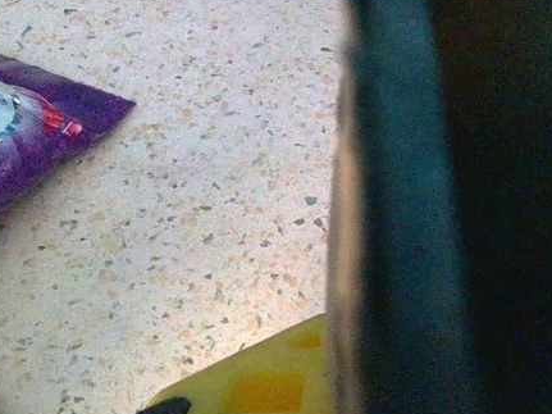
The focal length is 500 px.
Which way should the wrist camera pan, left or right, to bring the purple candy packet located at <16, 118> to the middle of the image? left
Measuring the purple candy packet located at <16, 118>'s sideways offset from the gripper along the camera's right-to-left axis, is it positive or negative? positive
